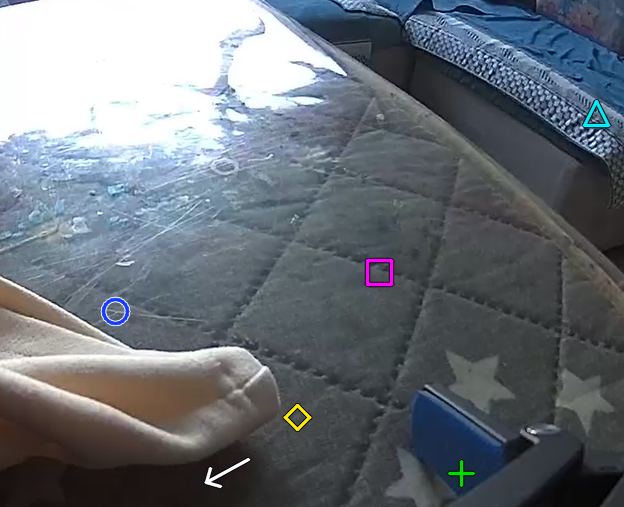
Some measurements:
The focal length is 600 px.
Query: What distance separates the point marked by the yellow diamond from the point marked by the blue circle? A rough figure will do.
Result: About 67 mm
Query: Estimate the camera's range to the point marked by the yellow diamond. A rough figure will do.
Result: About 159 mm
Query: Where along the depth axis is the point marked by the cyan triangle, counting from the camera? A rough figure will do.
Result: About 1193 mm
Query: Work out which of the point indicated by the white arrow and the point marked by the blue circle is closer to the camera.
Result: The point indicated by the white arrow
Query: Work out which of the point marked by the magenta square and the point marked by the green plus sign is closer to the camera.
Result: The point marked by the green plus sign
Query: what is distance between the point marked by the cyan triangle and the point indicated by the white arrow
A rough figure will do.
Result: About 1295 mm
